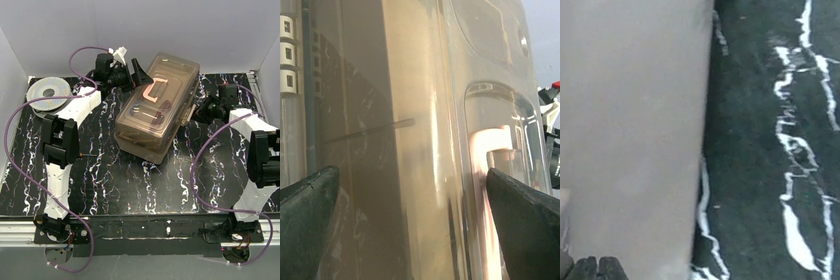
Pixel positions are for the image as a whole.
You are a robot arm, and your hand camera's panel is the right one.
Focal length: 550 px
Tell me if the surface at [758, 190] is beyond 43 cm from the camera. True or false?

False

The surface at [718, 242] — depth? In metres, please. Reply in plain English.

In this image, the depth of the surface at [718, 242] is roughly 0.241 m.

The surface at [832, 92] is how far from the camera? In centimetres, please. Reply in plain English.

The distance from the camera to the surface at [832, 92] is 19.1 cm.

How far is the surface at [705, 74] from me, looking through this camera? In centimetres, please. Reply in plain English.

In camera coordinates, the surface at [705, 74] has a depth of 21.1 cm.

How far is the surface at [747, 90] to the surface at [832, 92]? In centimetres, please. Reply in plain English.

The surface at [747, 90] and the surface at [832, 92] are 3.2 cm apart.

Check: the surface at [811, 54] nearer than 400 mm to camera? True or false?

True

